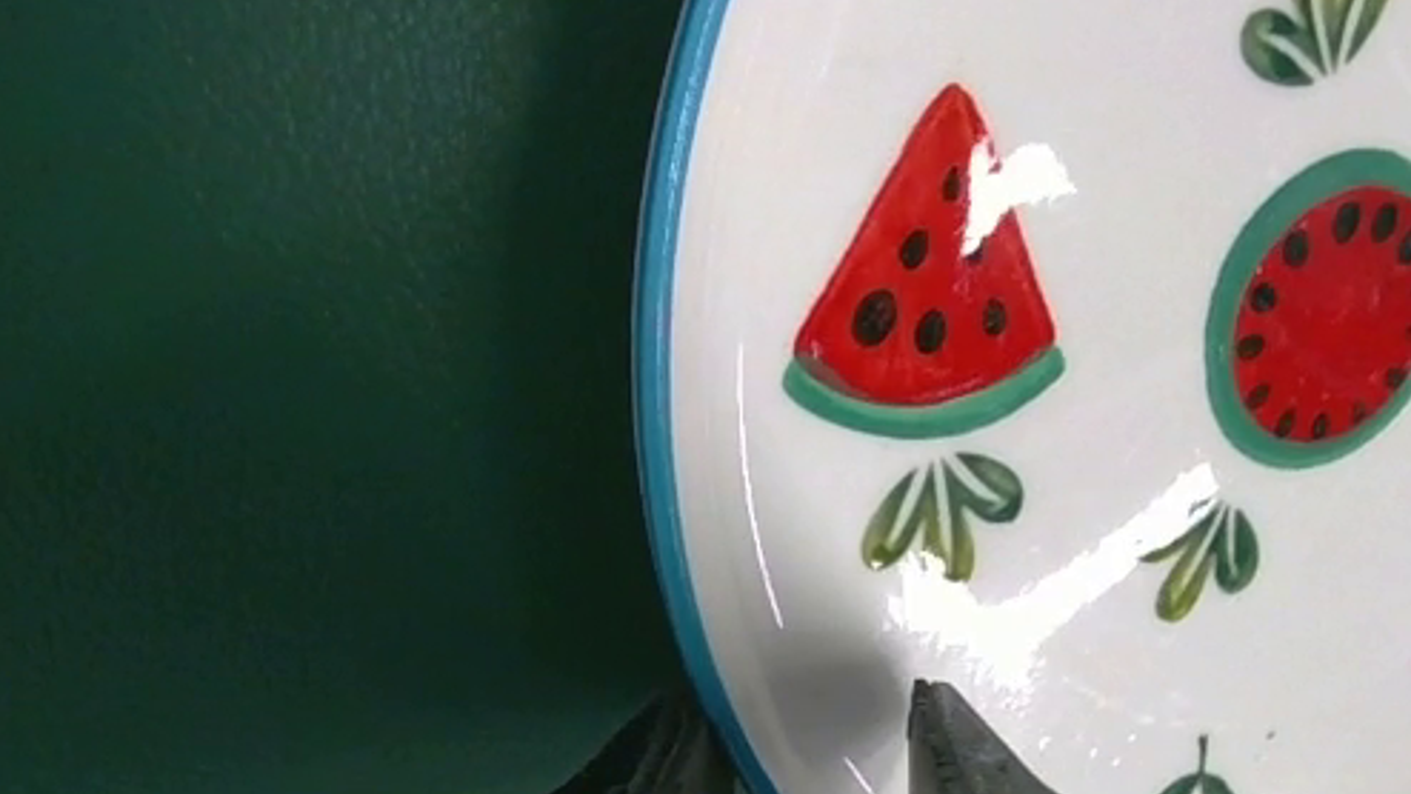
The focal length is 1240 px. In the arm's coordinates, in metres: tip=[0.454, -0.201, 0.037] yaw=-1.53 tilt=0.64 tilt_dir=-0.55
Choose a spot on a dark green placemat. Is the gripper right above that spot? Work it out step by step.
Dark green placemat: at (132, 604)
Spot straight below the gripper: (816, 702)
Gap right in the picture ~ -0.071 m
Gap up in the picture ~ 0.018 m
Picture right, in the arm's axes = (cos(yaw), sin(yaw)) = (cos(-1.53), sin(-1.53)) = (0.041, -0.999)
Picture up, in the arm's axes = (-sin(yaw), cos(yaw)) = (0.999, 0.041)
Move = gap right * picture right + gap up * picture up = -0.071 * (0.041, -0.999) + 0.018 * (0.999, 0.041) = (0.015, 0.072) m
Goal = tip + move = (0.454, -0.201) + (0.015, 0.072) = (0.469, -0.129) m
Distance to move = sqrt(0.015**2 + 0.072**2) = 0.074 m
Lined up (within 0.02 m)? 0.074 >= 0.02, so no
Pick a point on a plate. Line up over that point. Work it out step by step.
Plate: at (1278, 338)
Spot straight below the gripper: (816, 702)
Gap right in the picture ~ 0.066 m
Gap up in the picture ~ 0.039 m
Picture right, in the arm's axes = (cos(yaw), sin(yaw)) = (cos(-1.53), sin(-1.53)) = (0.041, -0.999)
Picture up, in the arm's axes = (-sin(yaw), cos(yaw)) = (0.999, 0.041)
Move = gap right * picture right + gap up * picture up = 0.066 * (0.041, -0.999) + 0.039 * (0.999, 0.041) = (0.042, -0.064) m
Goal = tip + move = (0.454, -0.201) + (0.042, -0.064) = (0.496, -0.265) m
Distance to move = sqrt(0.042**2 + (-0.064)**2) = 0.077 m
Lined up before the move (within 0.02 m)? 0.077 >= 0.02, so no
